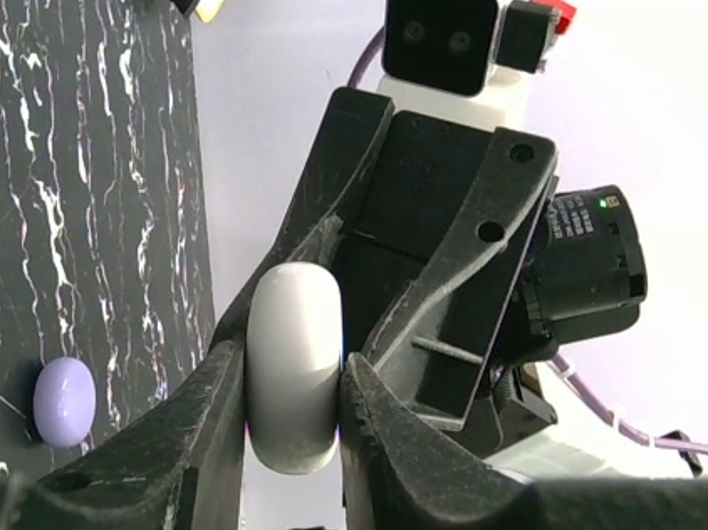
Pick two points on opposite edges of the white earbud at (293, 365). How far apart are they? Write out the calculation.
Real size: about 4.5 cm
Edges: (293, 264), (293, 473)
Size in pixels = 473 - 264 = 209 px
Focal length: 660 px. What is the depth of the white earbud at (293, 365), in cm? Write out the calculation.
Depth = focal length * real size / size in pixels = 660 * 4.5 / 209 = 14.2 cm
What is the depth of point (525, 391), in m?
0.360
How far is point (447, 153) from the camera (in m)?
0.231
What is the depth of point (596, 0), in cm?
74.3
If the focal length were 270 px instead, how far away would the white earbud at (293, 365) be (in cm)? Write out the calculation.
Depth = focal length * real size / size in pixels = 270 * 4.5 / 209 = 5.8 cm
